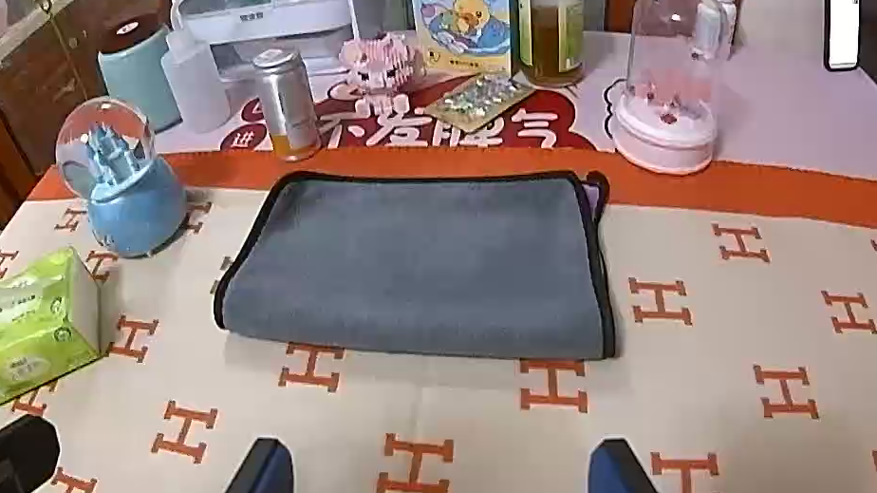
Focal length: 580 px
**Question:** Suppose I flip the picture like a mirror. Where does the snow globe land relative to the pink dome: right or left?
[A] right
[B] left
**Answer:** [A] right

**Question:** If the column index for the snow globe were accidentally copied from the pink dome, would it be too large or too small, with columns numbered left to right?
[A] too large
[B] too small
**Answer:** [A] too large

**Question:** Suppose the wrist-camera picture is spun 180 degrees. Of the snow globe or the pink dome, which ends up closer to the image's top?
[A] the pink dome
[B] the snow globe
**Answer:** [B] the snow globe

